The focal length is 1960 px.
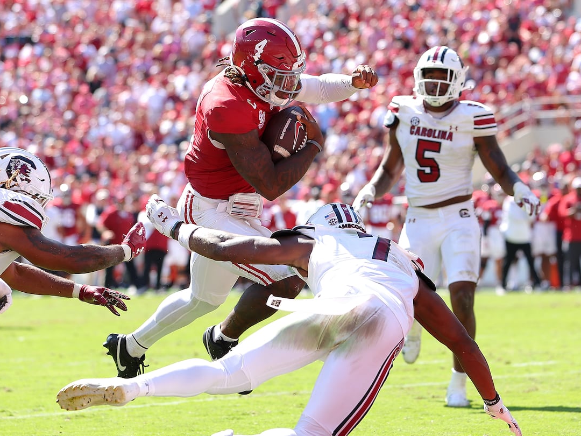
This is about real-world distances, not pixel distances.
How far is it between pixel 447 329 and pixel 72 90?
124ft

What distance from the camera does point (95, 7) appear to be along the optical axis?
53.0 m

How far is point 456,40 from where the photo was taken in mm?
40737

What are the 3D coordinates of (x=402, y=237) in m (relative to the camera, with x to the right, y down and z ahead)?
(0.81, 0.14, 14.28)

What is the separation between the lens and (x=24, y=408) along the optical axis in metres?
12.5

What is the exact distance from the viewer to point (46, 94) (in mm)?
45397

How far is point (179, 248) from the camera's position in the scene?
106 ft

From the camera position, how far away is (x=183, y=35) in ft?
158

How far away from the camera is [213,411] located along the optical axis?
12354mm

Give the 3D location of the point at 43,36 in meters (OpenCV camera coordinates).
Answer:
(-6.30, -4.63, 50.14)

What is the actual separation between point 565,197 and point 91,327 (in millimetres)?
12104

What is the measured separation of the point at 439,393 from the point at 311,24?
1283 inches

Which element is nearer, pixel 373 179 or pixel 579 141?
pixel 373 179

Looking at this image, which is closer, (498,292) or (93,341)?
(93,341)

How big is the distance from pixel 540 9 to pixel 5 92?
1240cm

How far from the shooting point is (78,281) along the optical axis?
31.9 metres

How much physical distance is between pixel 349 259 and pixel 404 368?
25.6ft

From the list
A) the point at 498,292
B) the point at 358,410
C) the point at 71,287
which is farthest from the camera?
the point at 498,292

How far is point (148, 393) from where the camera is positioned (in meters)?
7.65

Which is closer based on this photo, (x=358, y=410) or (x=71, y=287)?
(x=358, y=410)

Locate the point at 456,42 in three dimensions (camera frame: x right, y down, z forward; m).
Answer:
(3.44, -3.63, 40.64)

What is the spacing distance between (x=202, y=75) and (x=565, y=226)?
14341mm

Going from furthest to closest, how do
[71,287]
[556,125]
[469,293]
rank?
[556,125]
[469,293]
[71,287]
